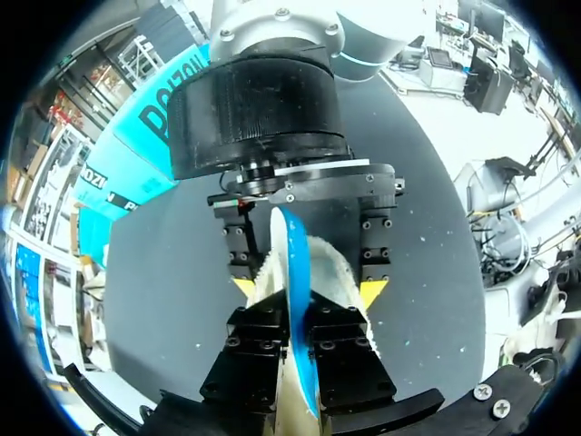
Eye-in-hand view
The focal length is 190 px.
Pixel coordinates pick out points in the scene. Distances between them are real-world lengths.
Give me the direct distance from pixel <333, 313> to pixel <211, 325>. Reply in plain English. About 160 mm, straight-line.
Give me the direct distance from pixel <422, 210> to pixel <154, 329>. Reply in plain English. About 371 mm, straight-line.
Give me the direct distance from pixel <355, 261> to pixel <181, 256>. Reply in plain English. About 211 mm, straight-line.
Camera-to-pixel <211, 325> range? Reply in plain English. It's about 175 mm away.
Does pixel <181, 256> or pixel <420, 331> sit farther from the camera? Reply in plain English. Farther: pixel <181, 256>
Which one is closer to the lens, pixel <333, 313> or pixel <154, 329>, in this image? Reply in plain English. Going with pixel <333, 313>.
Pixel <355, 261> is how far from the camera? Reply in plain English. Roughly 164 mm.
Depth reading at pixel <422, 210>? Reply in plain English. Its depth is about 162 mm.
